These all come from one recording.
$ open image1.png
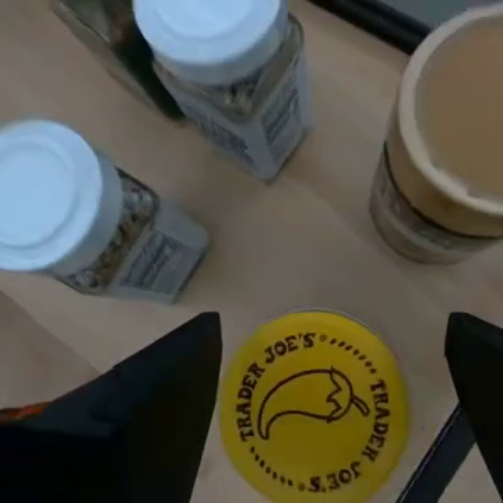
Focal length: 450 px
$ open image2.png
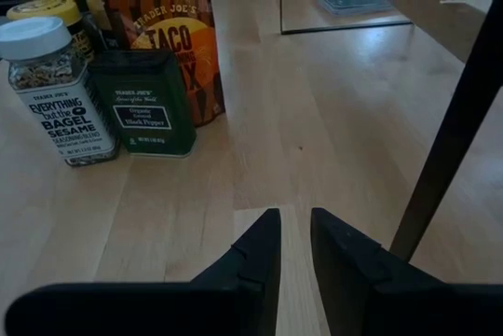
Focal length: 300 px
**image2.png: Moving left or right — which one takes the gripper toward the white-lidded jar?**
Left.

